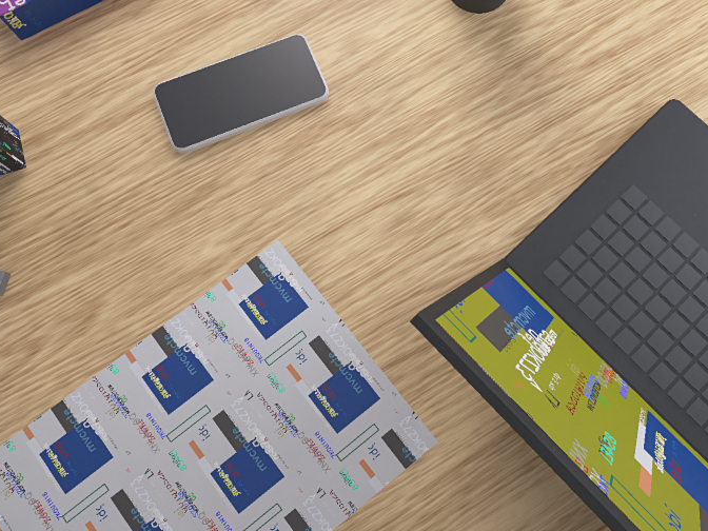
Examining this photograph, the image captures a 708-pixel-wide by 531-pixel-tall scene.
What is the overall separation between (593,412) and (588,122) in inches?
10.93

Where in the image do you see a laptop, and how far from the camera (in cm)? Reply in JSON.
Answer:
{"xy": [677, 343], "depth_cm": 51.8}

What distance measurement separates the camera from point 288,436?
1.733ft

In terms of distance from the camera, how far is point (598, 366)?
1.618 ft

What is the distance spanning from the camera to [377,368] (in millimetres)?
537

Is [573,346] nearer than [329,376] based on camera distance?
Yes

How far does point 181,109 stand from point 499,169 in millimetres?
280

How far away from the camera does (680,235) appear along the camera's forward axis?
0.539 meters

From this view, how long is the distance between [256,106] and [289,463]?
11.78 inches

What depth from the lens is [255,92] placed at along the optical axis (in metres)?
0.592

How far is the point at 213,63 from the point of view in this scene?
23.69 inches

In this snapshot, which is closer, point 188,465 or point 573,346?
point 573,346

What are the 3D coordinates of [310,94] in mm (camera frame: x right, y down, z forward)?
(-38, -149, 589)

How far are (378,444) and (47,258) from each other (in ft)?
1.024

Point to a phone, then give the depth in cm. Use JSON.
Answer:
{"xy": [240, 93], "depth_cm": 59.2}

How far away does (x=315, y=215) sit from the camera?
1.873ft

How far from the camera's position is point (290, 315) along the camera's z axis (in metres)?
0.551

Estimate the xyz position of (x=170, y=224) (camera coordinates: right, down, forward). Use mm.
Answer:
(-154, -34, 575)
